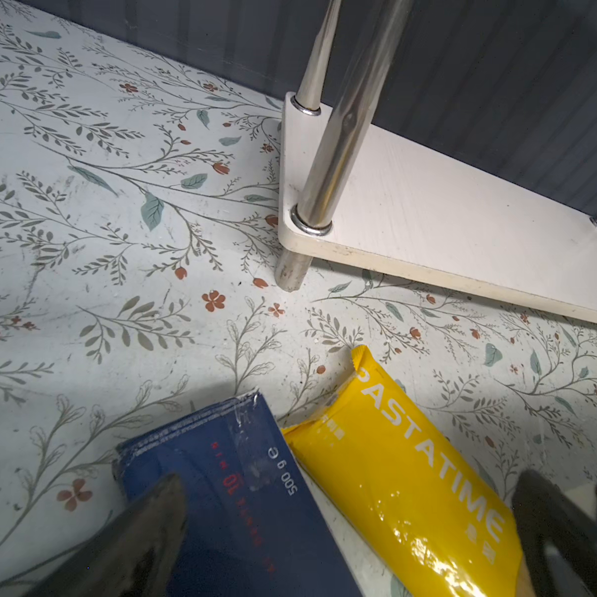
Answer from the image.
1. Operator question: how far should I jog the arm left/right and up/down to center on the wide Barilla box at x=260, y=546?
0.037 m left, 0.064 m down
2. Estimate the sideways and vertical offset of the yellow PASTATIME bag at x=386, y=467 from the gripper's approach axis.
0.023 m right, 0.083 m down
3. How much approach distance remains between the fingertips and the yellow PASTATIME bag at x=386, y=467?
~0.072 m
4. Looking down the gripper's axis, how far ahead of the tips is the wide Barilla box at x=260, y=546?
~0.022 m
